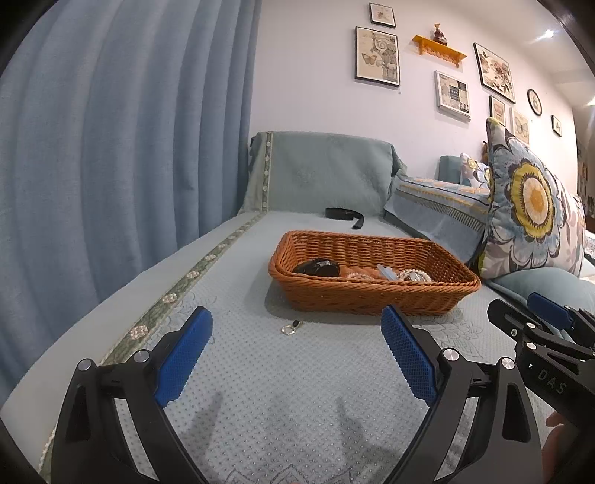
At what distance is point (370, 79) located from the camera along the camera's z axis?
3.618 ft

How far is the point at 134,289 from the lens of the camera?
325mm

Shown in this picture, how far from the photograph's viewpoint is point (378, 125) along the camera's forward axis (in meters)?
1.213

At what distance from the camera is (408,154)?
1.255 metres

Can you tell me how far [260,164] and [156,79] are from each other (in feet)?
2.533

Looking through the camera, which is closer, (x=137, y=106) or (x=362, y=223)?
(x=137, y=106)

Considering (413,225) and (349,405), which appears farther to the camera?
(413,225)

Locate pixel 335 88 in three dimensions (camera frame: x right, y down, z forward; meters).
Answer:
(0.239, -0.976, 1.156)

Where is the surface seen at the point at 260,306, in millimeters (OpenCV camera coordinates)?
(-48, 80, 293)

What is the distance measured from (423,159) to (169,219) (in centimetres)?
145.3

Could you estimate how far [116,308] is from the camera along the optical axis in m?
0.258

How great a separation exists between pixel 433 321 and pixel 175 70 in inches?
32.86

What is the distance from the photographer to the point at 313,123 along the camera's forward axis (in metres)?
1.235

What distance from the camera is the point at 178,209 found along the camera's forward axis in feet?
2.234

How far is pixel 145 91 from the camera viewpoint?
40.0cm

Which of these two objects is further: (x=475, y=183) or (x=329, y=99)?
(x=329, y=99)

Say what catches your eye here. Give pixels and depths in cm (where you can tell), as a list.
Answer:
- small ring (291, 328)
- sofa (282, 390): 16.8 cm

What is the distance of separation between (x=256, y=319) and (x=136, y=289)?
0.239 meters
